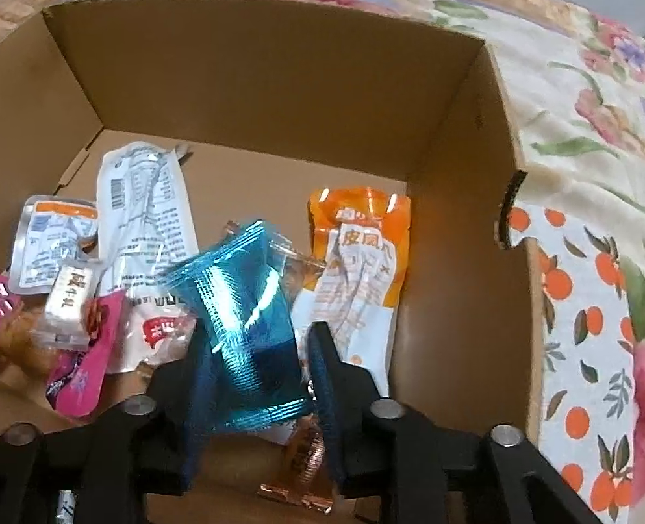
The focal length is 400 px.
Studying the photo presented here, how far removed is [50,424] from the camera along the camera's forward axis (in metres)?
0.14

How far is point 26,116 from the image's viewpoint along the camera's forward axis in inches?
8.32

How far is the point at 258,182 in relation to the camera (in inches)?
10.94

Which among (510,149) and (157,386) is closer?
(157,386)

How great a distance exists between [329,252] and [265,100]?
0.362 ft

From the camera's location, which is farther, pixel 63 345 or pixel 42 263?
pixel 42 263

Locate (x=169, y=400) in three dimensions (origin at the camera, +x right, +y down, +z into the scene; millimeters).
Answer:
(-33, 31, 80)

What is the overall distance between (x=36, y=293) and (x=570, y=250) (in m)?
0.38

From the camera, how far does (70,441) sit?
0.217 feet

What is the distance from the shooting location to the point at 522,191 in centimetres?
31.5

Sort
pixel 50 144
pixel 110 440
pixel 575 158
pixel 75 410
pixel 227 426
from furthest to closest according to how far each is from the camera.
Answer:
pixel 575 158
pixel 50 144
pixel 75 410
pixel 227 426
pixel 110 440

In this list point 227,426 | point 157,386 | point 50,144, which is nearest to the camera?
point 157,386

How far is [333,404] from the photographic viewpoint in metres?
0.09

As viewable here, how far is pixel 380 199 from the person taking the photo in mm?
259

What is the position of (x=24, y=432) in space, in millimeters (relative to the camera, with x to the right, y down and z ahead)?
(-59, 37, 60)

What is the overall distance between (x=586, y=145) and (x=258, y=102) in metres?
0.37

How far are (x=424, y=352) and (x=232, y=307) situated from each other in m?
0.11

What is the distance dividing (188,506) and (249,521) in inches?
0.82

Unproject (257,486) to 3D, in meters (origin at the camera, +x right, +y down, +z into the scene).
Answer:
(-0.029, 0.115, 0.179)

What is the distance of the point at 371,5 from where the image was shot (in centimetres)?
51.9

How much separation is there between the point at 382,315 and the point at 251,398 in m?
0.13

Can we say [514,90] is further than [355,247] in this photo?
Yes

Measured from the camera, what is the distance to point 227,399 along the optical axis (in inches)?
4.42
